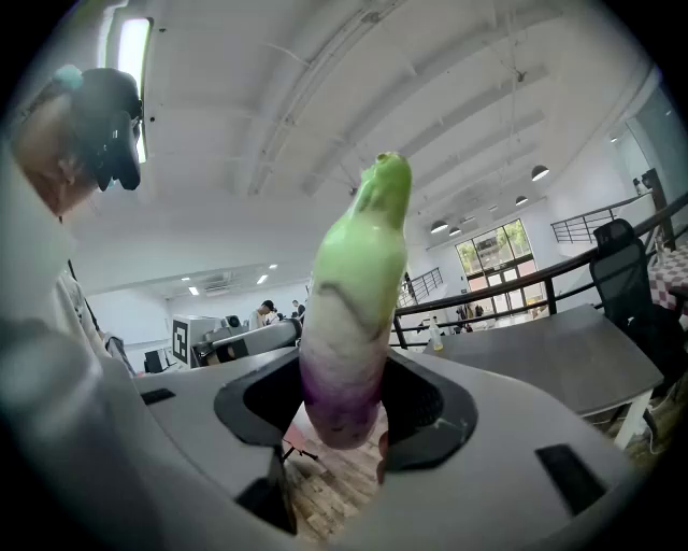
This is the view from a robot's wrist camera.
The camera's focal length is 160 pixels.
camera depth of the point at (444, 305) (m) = 1.24
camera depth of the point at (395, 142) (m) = 2.65
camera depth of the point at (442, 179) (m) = 4.05
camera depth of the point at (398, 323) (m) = 1.61
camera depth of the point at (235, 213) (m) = 2.25
